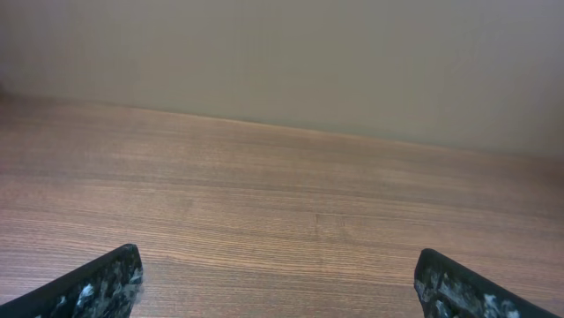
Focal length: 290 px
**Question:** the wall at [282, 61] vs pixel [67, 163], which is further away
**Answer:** The wall at [282, 61].

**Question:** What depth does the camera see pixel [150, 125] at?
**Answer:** Around 54.4 cm.

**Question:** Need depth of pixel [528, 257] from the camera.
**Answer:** Around 37.1 cm.

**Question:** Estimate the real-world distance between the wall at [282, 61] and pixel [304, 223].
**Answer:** Around 34.6 cm.

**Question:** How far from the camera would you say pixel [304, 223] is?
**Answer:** Around 36.8 cm.

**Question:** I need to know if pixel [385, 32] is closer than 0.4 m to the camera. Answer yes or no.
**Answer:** No.

